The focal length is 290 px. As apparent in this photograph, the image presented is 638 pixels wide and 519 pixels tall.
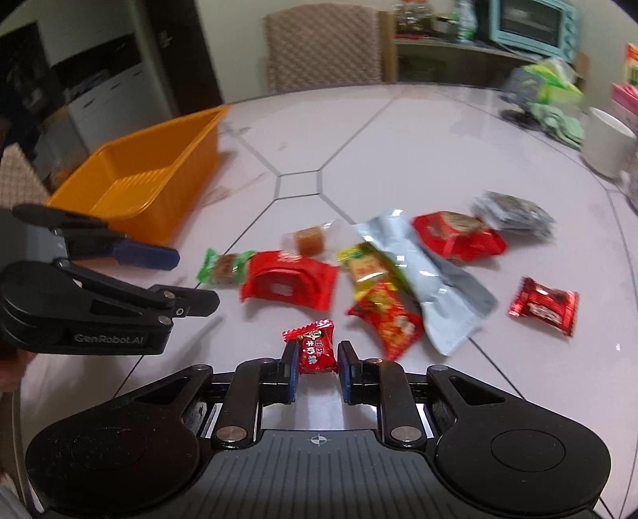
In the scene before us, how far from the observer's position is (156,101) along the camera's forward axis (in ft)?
7.75

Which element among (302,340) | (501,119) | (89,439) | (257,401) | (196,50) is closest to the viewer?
(89,439)

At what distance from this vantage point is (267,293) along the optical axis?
8.03 inches

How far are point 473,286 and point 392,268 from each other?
0.06m

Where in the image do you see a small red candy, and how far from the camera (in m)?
(315, 347), 0.138 m

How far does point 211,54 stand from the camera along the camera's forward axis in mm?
1058

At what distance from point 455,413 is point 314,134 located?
39.5 cm

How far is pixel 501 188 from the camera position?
0.875 feet

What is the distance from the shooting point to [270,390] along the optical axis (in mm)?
88

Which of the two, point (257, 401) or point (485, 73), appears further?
point (485, 73)

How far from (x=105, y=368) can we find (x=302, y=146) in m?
0.34

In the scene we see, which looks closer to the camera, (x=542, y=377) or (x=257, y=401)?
(x=257, y=401)

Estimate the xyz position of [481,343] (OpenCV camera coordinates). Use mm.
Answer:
(108, 44, 172)

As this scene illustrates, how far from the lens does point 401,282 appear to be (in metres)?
0.19

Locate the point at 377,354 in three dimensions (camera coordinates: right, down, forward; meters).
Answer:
(0.037, 0.049, 0.180)

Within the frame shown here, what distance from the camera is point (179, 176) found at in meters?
0.26

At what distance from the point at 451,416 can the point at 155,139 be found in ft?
1.53

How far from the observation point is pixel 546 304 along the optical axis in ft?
0.54
